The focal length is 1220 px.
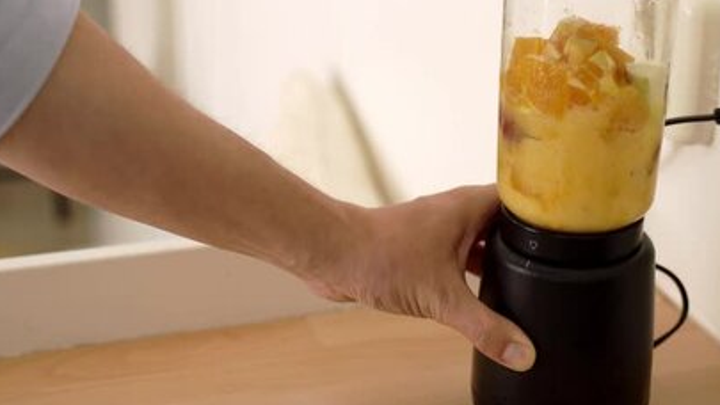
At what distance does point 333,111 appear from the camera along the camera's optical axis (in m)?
1.68

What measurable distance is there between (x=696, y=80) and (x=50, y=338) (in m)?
0.54

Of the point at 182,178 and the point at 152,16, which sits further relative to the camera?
the point at 152,16

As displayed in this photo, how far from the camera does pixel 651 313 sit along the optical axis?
81 centimetres

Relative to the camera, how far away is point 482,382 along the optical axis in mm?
831

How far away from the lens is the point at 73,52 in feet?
2.31

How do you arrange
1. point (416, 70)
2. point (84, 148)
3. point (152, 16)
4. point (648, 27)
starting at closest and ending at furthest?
1. point (84, 148)
2. point (648, 27)
3. point (416, 70)
4. point (152, 16)

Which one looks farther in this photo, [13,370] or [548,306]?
[13,370]

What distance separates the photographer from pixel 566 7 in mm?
828

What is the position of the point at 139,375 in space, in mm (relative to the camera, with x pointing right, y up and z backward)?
(-169, -132, -940)

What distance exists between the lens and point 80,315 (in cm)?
98

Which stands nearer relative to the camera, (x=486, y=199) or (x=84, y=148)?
(x=84, y=148)

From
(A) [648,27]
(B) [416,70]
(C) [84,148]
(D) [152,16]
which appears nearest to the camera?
(C) [84,148]

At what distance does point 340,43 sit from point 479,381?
1.00m

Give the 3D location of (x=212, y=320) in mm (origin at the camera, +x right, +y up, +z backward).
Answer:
(-122, -97, -1010)

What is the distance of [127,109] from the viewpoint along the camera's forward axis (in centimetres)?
71

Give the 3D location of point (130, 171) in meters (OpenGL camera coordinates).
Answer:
(-0.14, 0.02, -0.72)

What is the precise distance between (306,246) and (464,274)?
12 cm

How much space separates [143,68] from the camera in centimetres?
74

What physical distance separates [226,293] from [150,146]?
306 millimetres

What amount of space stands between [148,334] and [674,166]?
45 centimetres

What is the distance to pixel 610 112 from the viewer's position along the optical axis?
2.46 feet

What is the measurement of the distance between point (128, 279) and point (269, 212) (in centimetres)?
26
